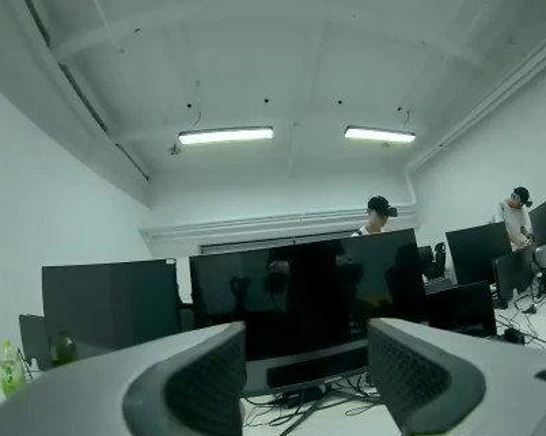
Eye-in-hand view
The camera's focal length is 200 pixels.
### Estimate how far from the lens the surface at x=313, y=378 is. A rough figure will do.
Roughly 0.4 m.

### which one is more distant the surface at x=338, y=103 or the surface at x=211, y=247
The surface at x=211, y=247.

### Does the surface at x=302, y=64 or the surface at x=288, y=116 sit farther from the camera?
The surface at x=288, y=116 is further away.

